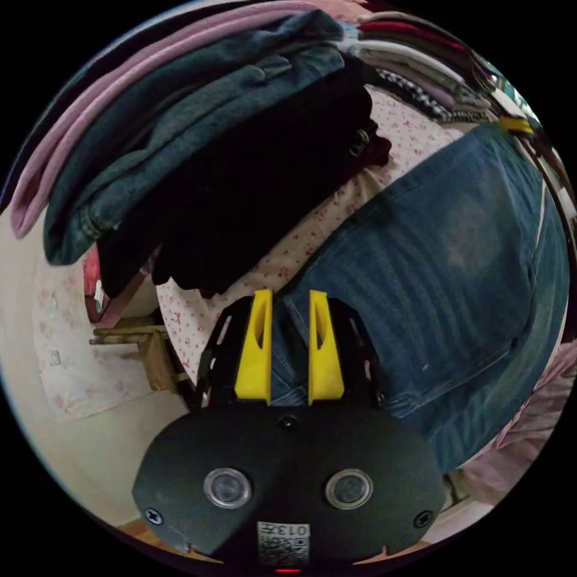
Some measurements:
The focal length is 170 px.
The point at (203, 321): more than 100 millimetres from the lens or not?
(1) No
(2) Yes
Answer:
(2) Yes
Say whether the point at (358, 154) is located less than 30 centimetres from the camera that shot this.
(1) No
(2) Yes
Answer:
(2) Yes
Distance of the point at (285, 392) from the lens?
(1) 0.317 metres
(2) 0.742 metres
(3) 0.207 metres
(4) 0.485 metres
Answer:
(3) 0.207 metres
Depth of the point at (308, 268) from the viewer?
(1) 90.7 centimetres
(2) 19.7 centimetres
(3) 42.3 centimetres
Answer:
(2) 19.7 centimetres
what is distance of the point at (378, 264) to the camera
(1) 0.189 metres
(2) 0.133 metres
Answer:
(1) 0.189 metres
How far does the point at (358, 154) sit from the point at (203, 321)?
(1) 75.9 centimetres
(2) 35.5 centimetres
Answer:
(2) 35.5 centimetres
